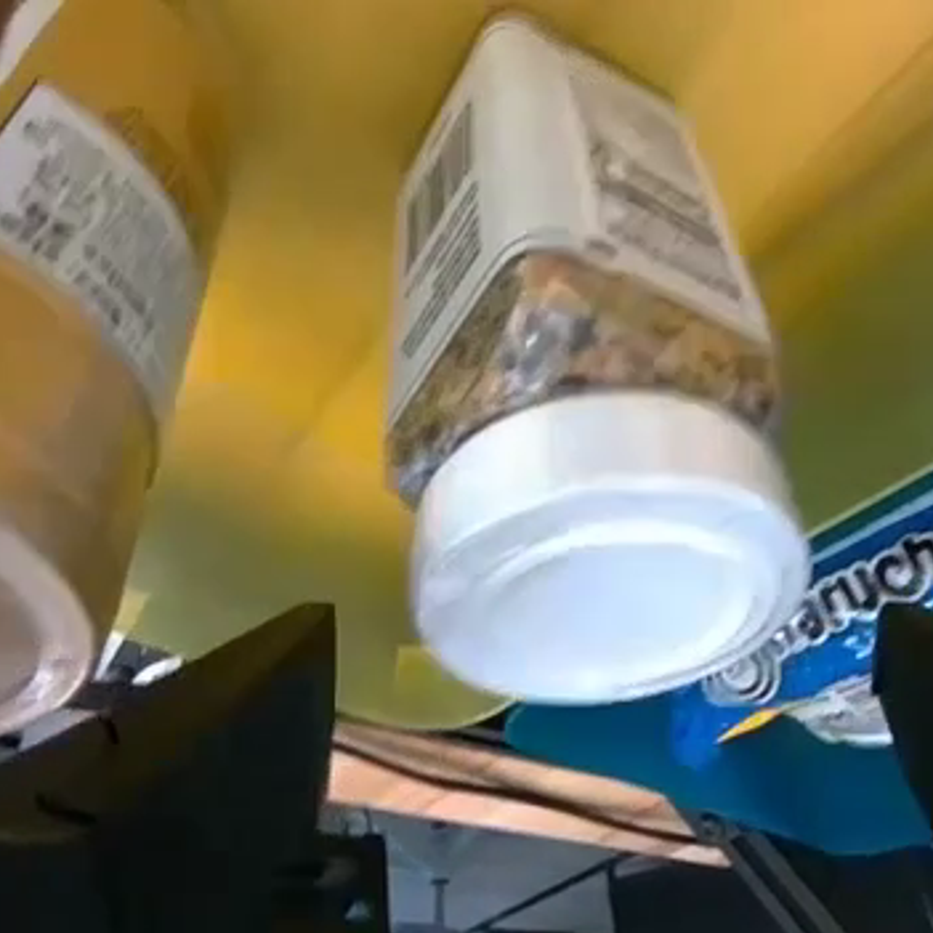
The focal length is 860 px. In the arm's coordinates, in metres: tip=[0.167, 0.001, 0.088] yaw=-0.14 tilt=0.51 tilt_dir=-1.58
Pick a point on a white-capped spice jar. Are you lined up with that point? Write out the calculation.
White-capped spice jar: at (580, 400)
Going straight down, the gripper lands at: (612, 628)
Gap right in the picture ≈ -0.004 m
Gap up in the picture ≈ 0.027 m
Picture right, in the arm's axes = (cos(yaw), sin(yaw)) = (cos(-0.14), sin(-0.14)) = (0.990, -0.140)
Picture up, in the arm's axes = (-sin(yaw), cos(yaw)) = (0.140, 0.990)
Move = gap right × picture right + gap up × picture up = -0.004 × (0.990, -0.140) + 0.027 × (0.140, 0.990) = (0.000, 0.027) m
Target = tip + move = (0.167, 0.001) + (0.000, 0.027) = (0.167, 0.028) m
Distance to move = √(0.000² + 0.027²) = 0.027 m
Lined up (within 0.02 m)? 0.027 ≥ 0.02, so no
